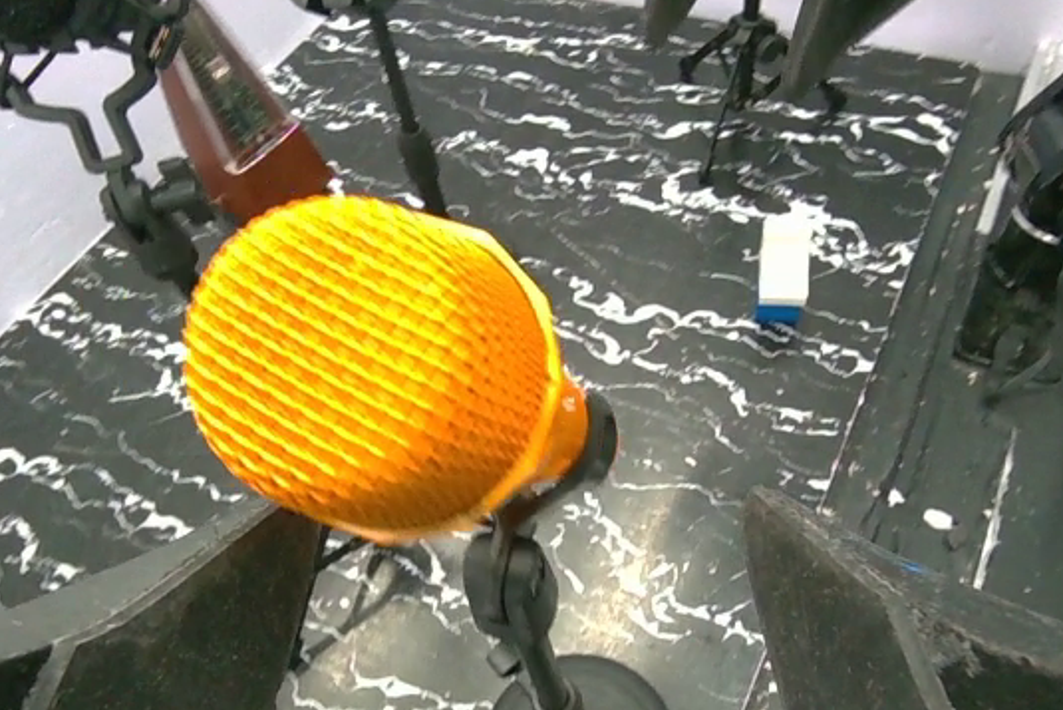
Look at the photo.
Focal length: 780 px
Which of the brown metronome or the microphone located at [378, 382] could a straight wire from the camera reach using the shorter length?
the microphone
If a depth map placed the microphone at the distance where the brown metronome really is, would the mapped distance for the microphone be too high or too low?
too high
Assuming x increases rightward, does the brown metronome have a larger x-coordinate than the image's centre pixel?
no
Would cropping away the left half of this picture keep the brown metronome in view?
no
